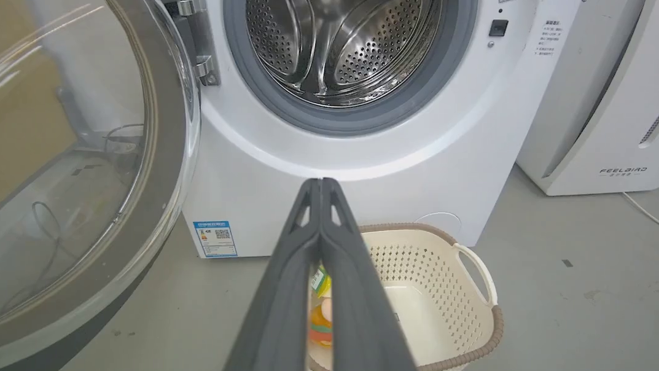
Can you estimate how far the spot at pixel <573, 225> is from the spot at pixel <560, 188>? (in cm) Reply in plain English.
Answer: From the spot at pixel <560, 188> to the spot at pixel <573, 225> it is 10.8 cm.
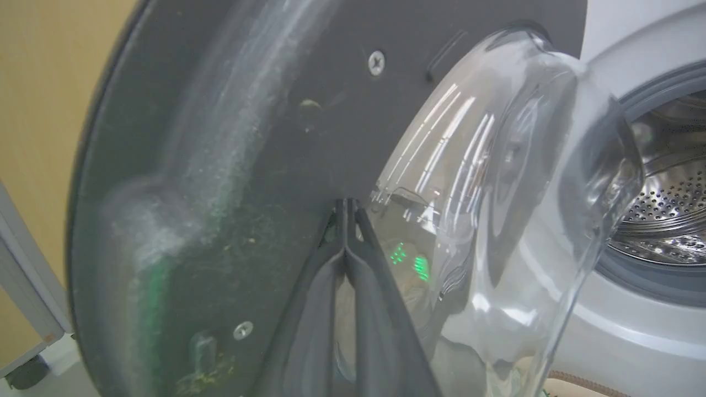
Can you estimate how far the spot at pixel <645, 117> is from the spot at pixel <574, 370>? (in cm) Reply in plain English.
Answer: From the spot at pixel <574, 370> to the spot at pixel <645, 117> it is 44.9 cm.
